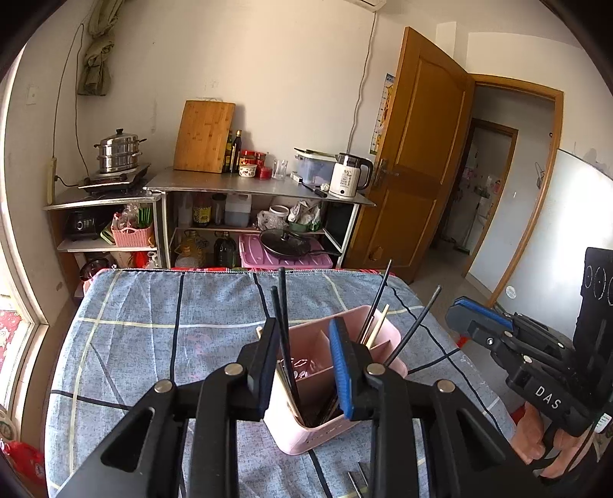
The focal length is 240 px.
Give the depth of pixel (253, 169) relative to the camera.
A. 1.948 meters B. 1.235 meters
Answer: B. 1.235 meters
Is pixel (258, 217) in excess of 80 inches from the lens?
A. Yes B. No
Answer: B. No
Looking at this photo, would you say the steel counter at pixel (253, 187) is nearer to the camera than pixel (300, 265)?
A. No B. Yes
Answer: B. Yes
